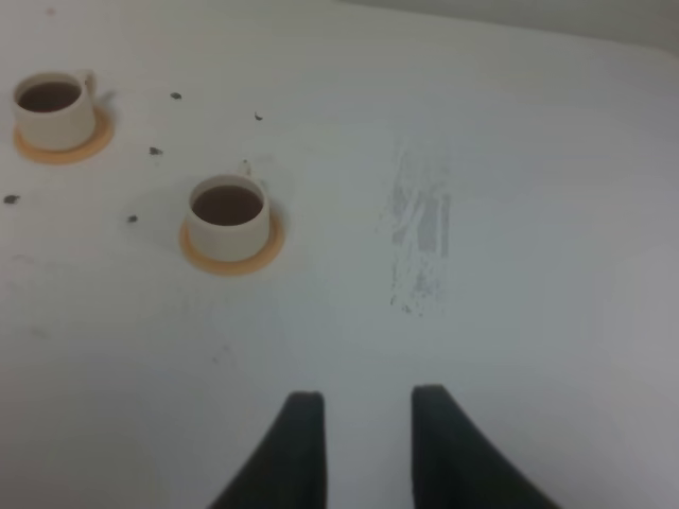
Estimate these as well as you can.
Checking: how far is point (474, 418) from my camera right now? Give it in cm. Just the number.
39.5
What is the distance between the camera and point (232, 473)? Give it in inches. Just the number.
14.2
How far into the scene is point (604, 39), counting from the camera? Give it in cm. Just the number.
70.2
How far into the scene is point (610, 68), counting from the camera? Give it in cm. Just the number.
66.0
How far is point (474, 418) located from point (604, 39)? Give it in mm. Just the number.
494
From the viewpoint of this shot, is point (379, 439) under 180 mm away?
no
